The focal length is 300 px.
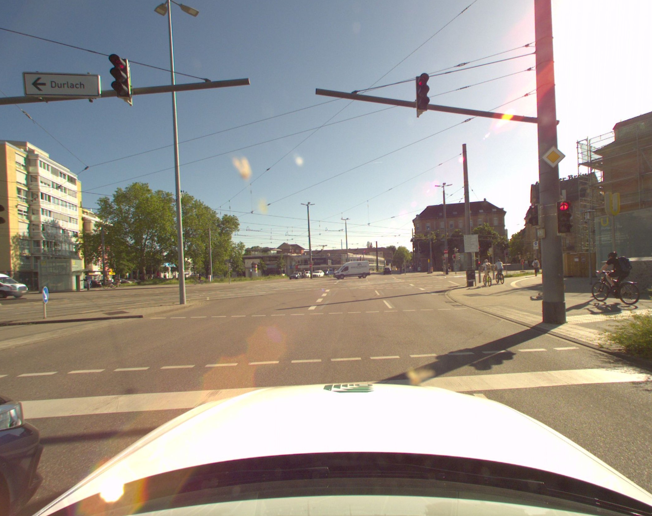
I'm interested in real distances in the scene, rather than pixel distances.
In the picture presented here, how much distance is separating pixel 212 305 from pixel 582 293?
1657 centimetres

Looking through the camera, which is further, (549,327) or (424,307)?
(424,307)

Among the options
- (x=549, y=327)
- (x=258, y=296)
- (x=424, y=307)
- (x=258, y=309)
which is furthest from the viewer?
(x=258, y=296)

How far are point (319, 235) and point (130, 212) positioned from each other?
161ft

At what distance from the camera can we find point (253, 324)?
29.4 ft

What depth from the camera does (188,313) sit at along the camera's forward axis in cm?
1191

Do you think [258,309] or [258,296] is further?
[258,296]

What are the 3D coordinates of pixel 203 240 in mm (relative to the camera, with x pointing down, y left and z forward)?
(-3688, 26499, 67524)

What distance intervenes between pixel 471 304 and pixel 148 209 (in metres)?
58.5

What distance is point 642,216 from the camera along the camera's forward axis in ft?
54.6

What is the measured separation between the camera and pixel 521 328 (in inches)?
279

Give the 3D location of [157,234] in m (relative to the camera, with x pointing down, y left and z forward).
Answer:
(-4.40, 32.00, 59.77)

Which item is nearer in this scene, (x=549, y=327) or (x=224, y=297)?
(x=549, y=327)

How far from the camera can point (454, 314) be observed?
9783 millimetres

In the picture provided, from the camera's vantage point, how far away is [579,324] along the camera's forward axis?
709 cm

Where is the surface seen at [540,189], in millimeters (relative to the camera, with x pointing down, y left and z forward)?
(-1805, -5798, 7791)

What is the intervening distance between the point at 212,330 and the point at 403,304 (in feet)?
26.4

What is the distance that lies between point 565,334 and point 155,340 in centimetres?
926

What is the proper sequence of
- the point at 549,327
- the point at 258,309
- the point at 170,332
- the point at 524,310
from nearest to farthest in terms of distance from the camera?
the point at 549,327
the point at 170,332
the point at 524,310
the point at 258,309

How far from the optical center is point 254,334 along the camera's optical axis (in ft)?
24.0

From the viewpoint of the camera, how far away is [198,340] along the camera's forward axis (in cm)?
697

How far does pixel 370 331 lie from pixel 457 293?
11.4 m

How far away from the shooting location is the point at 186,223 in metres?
64.1
